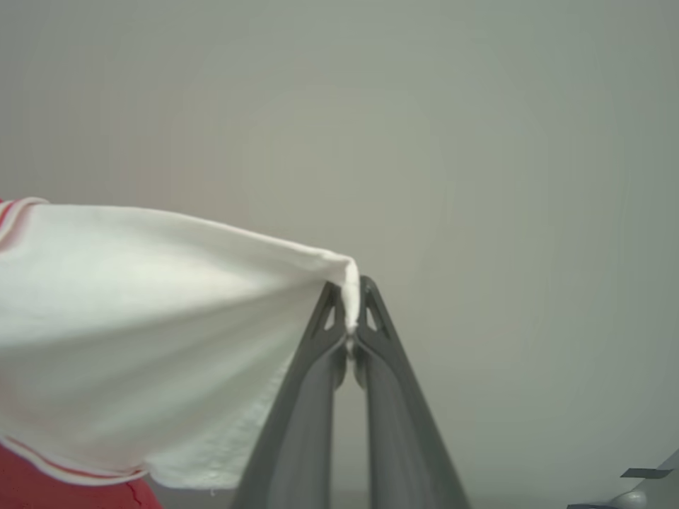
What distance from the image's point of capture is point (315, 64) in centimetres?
15.1

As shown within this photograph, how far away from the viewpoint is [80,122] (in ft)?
0.531

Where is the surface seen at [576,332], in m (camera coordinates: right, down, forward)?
(0.155, 0.051, 0.226)

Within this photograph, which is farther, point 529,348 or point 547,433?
point 547,433

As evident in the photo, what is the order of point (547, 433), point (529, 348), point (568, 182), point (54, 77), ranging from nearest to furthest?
point (54, 77)
point (568, 182)
point (529, 348)
point (547, 433)

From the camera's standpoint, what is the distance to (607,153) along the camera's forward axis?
170mm

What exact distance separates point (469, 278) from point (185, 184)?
0.165 metres

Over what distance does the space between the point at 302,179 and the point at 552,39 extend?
0.136 meters

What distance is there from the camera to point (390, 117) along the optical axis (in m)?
0.161

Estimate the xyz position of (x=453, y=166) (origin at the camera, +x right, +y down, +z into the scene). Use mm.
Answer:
(57, -44, 173)

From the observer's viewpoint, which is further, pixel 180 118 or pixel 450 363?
pixel 450 363

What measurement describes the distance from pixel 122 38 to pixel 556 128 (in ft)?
0.663

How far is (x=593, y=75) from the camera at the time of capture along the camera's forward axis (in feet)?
0.572

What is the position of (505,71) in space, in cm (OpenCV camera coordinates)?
(8.2, -9.1, 17.1)

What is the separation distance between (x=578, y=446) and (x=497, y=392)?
0.361 feet

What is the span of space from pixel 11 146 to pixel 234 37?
0.127 m

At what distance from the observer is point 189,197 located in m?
0.180

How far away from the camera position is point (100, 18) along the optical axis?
14.1 cm

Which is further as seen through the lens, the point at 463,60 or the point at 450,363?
the point at 450,363

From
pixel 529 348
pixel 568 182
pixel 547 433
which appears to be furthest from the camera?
pixel 547 433

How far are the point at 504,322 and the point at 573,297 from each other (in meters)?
0.043

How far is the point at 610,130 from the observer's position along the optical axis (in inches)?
6.64

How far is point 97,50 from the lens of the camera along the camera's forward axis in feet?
0.483
